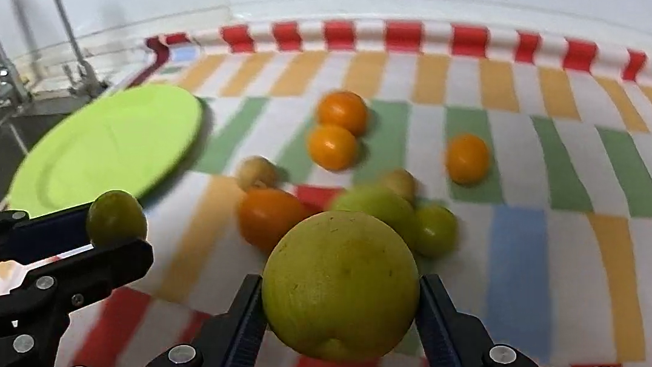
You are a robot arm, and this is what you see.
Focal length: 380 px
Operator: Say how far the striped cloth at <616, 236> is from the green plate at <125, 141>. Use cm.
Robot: Approx. 42.7 centimetres.
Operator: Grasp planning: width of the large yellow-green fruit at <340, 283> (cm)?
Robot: Approx. 4.5 centimetres.
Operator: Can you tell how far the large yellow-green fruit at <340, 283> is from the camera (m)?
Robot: Approx. 0.095 metres.
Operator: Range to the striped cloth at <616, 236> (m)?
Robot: Approx. 0.201 metres.
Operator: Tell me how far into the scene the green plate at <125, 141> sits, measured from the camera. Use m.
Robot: Approx. 0.326 metres.
